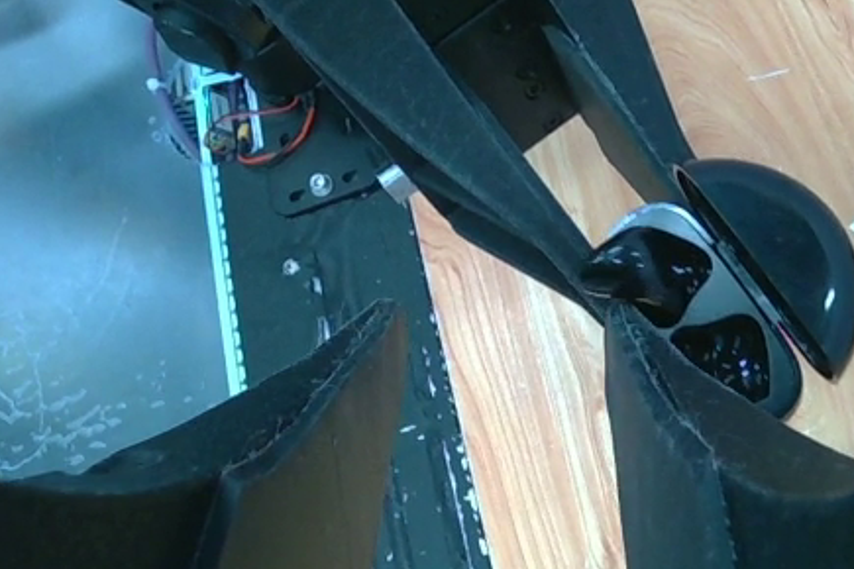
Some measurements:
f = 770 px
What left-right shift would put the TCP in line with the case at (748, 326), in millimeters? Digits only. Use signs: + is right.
45
